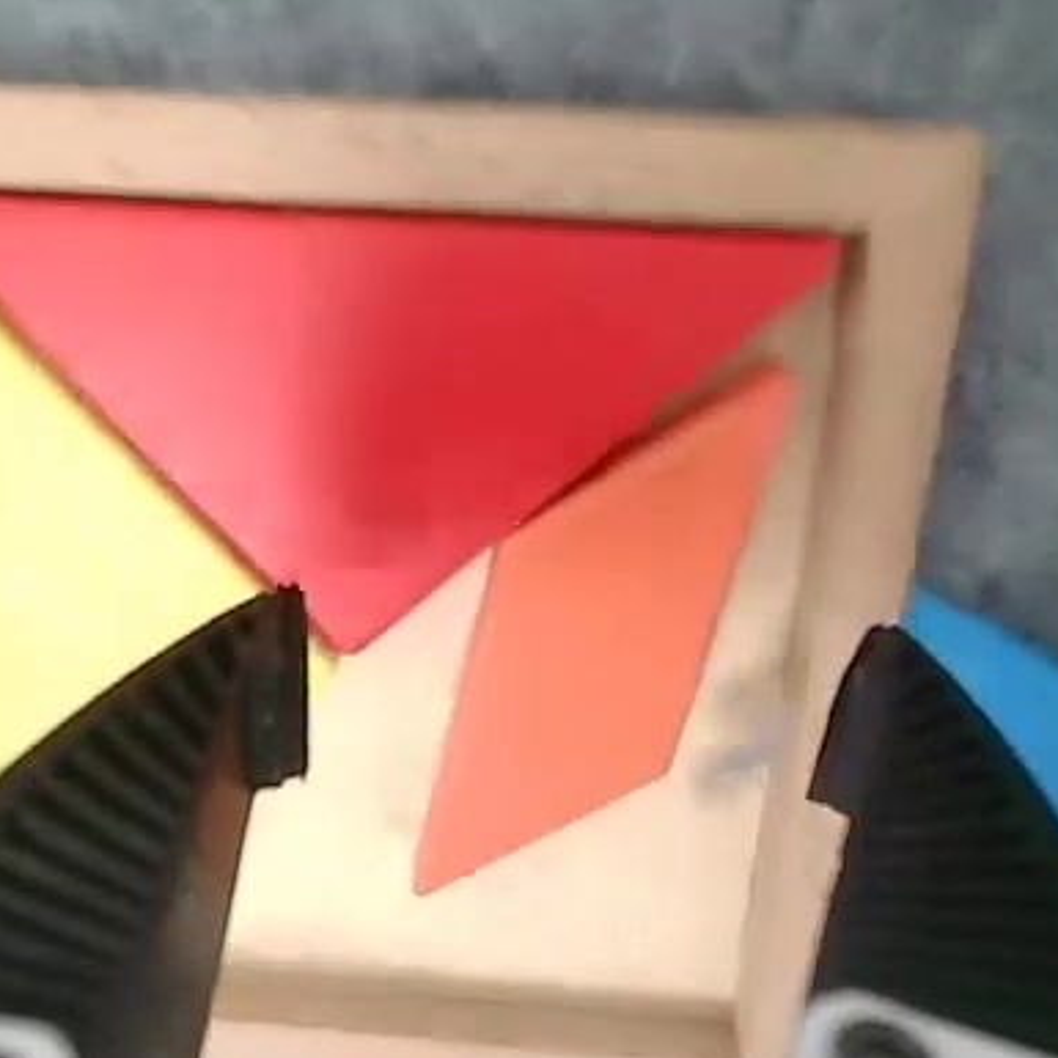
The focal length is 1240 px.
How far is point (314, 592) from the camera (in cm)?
14.3
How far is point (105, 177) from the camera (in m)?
0.129
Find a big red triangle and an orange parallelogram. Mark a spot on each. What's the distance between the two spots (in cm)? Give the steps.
Big red triangle: at (364, 366), depth ~ 13.4 cm
Orange parallelogram: at (594, 633), depth ~ 14.1 cm
Gap across the image ~ 4.0 cm
Depth gap = 14.1 - 13.4 = 0.7 cm
Straight-line distance = sqrt(gap across the image**2 + depth gap**2) = sqrt(4.0**2 + 0.7**2) = 4.1 cm
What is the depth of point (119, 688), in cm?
10.6
